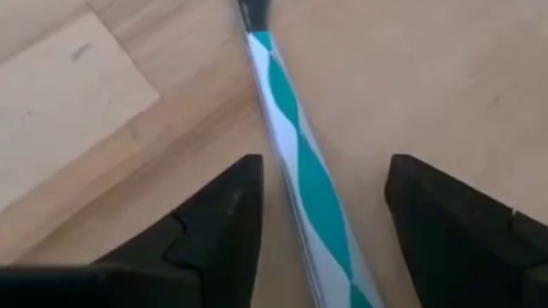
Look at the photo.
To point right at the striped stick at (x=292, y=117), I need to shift 9 mm left and 18 mm up.
